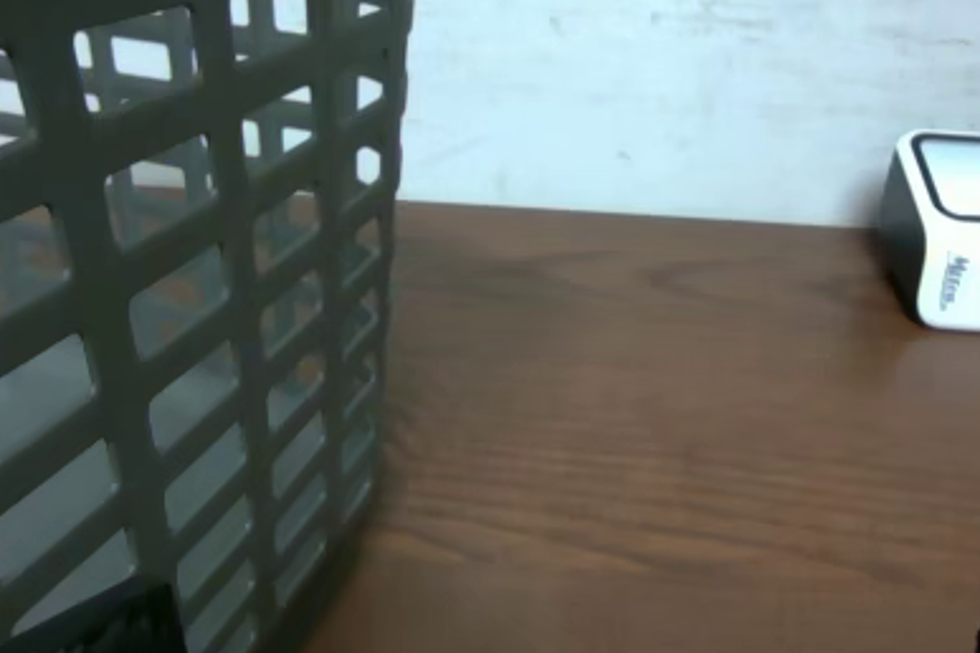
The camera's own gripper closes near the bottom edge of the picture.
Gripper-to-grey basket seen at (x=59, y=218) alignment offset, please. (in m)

0.076 m to the left, 0.034 m up

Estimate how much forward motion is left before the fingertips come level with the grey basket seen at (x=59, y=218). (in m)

Roughly 0.046 m

